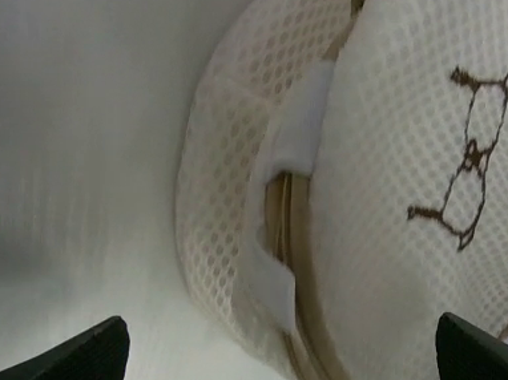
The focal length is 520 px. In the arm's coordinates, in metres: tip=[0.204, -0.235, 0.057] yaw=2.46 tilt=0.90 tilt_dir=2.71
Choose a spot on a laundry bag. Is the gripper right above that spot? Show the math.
Laundry bag: at (435, 178)
Spot straight below the gripper: (276, 323)
Offset right in the image ≈ 0.044 m
Offset up in the image ≈ 0.035 m
Image right, in the arm's axes = (cos(yaw), sin(yaw)) = (cos(2.46), sin(2.46)) = (-0.777, 0.630)
Image up, in the arm's axes = (-sin(yaw), cos(yaw)) = (-0.630, -0.777)
Move = offset right × image right + offset up × image up = 0.044 × (-0.777, 0.630) + 0.035 × (-0.630, -0.777) = (-0.056, 0.001) m
Target = tip + move = (0.204, -0.235) + (-0.056, 0.001) = (0.148, -0.234) m
Distance to move = √((-0.056)² + 0.001²) = 0.056 m
Lined up (within 0.02 m)? 0.056 ≥ 0.02, so no
